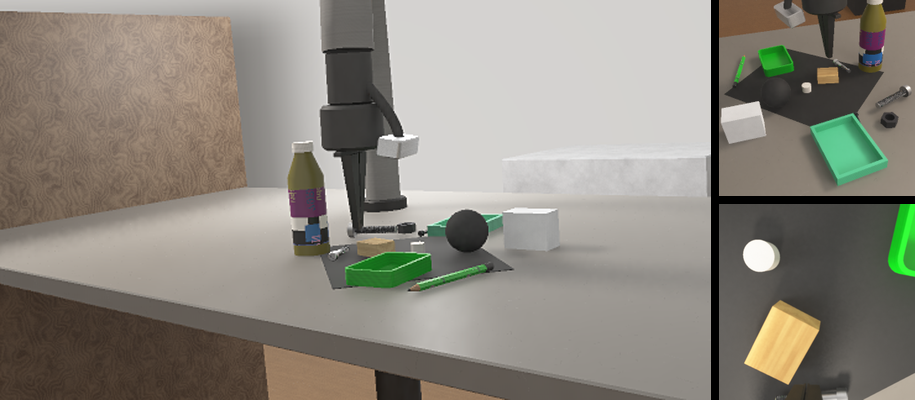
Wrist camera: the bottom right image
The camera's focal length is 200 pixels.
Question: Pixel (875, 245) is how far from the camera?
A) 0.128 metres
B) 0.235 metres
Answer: A

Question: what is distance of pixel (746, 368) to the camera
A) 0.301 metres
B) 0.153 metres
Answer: B

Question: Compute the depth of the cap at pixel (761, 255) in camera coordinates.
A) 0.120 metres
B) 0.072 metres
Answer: A

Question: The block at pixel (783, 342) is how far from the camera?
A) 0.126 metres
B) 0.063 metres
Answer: A

